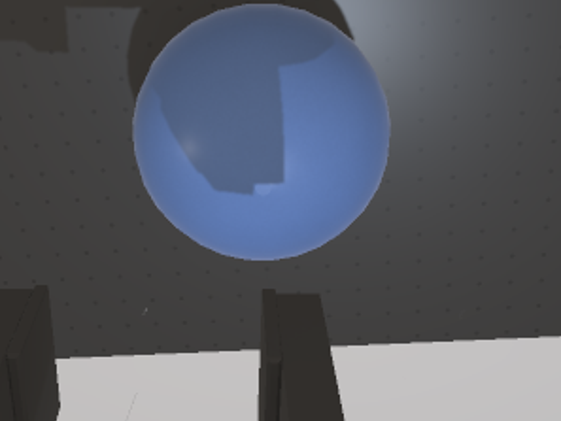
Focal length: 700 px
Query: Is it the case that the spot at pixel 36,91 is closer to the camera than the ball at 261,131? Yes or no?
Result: no
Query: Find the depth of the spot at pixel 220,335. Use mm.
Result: 255 millimetres
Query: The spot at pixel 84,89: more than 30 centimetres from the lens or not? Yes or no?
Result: no
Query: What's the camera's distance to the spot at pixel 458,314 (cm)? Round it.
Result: 25 centimetres
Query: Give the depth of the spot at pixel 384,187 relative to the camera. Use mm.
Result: 230 millimetres
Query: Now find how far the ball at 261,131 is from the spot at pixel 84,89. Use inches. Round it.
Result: 3 inches
